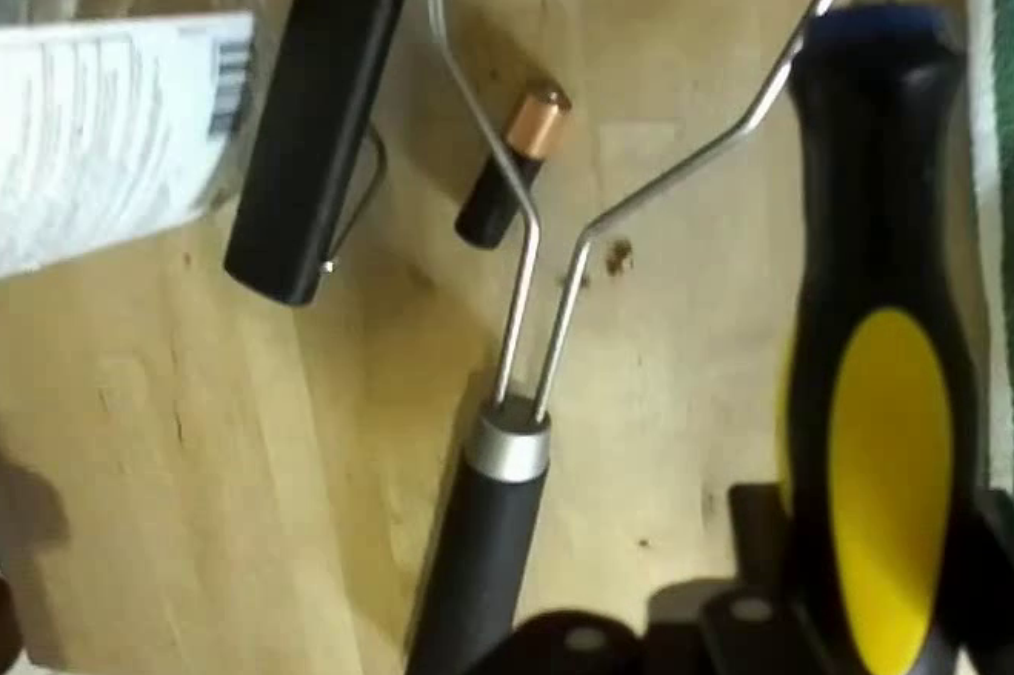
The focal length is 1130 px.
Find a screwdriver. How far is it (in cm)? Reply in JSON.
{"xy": [877, 423], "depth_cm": 15.7}
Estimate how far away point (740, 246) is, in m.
0.303
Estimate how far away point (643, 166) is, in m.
0.305
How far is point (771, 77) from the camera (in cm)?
28.1
